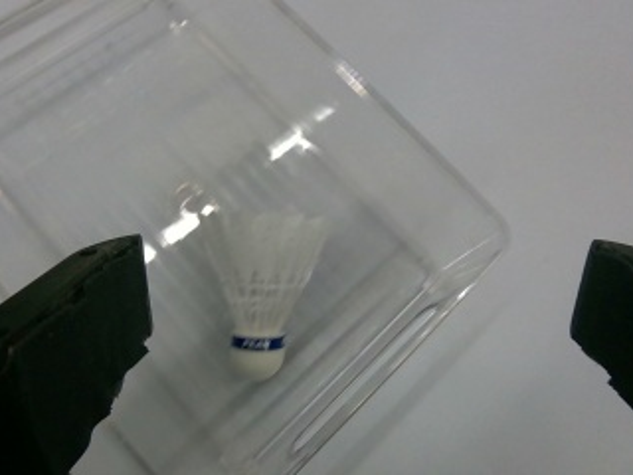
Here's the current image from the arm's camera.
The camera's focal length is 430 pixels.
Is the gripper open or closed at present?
The gripper is open.
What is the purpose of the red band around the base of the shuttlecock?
The band is blue, not red.
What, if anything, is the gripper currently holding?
It is holding nothing.
Is the shuttlecock @ 266,291 located more distant from the camera compared to the surface at 630,236? (yes/no)
no
